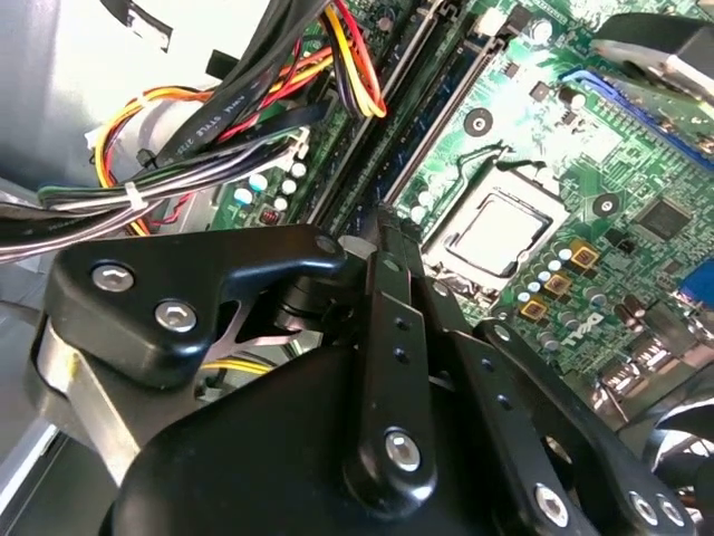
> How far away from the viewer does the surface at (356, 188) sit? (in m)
0.192
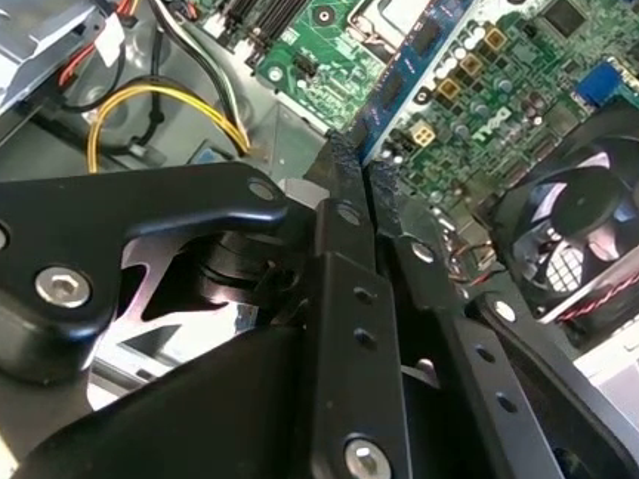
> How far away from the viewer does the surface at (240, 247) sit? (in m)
0.111
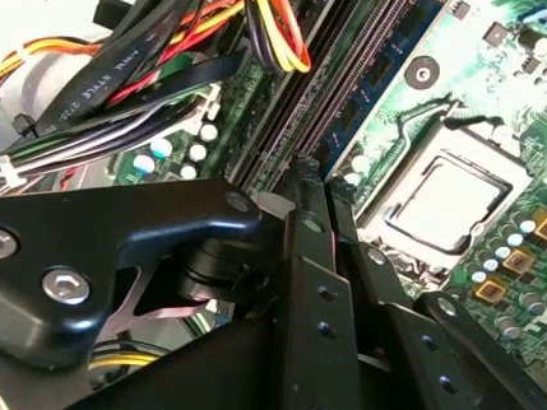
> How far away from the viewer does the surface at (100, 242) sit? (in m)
0.082
